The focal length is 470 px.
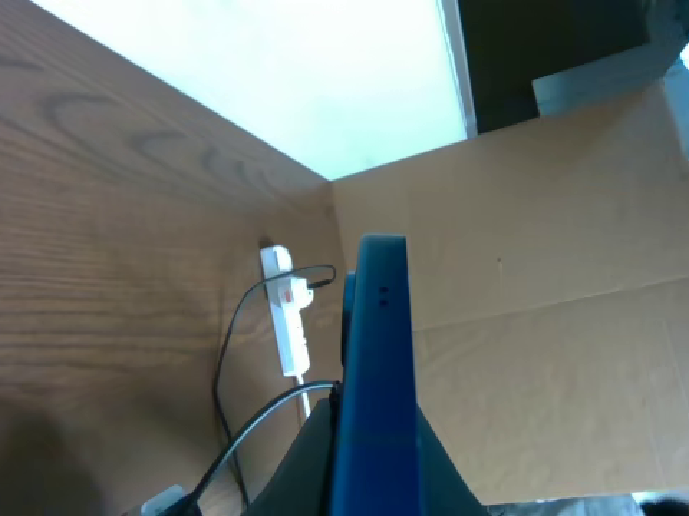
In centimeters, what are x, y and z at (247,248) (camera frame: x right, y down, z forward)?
(-14.6, -1.4, 71.9)

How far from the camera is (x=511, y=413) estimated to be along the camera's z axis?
0.986 metres

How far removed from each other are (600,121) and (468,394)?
2.123 feet

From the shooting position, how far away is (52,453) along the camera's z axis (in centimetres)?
36.2

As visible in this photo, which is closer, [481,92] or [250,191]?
[250,191]

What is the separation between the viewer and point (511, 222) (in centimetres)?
99.9

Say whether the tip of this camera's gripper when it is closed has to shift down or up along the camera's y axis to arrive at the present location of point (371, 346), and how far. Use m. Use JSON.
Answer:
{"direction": "up", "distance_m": 0.018}

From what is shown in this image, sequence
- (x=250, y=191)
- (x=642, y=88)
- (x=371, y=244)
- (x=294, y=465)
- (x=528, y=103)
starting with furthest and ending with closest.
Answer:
(x=528, y=103) → (x=642, y=88) → (x=250, y=191) → (x=371, y=244) → (x=294, y=465)

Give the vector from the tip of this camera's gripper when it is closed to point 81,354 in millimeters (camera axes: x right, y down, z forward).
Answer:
(-227, 48, 310)

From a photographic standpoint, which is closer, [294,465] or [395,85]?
[294,465]

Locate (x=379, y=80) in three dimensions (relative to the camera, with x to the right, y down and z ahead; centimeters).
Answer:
(5.5, -27.3, 71.6)

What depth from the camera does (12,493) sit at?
1.079 ft

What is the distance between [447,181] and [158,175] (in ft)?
2.237

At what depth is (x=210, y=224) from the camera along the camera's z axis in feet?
2.100

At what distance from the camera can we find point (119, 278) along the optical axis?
1.529 feet

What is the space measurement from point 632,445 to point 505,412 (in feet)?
0.819

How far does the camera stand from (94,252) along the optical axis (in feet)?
1.454

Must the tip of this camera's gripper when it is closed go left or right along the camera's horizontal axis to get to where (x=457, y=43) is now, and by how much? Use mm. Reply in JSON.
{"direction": "right", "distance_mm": 163}

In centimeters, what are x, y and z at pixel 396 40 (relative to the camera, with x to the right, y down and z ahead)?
(7.0, -28.8, 61.3)

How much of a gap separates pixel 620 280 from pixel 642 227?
0.114m

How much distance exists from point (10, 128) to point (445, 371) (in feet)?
2.939

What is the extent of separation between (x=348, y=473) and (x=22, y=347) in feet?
1.256

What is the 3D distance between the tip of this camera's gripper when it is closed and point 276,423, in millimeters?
631

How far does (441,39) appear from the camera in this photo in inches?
24.75

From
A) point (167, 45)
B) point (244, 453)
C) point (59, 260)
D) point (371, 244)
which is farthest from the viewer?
point (244, 453)

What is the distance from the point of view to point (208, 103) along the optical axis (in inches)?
27.15

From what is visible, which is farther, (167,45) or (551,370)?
(551,370)
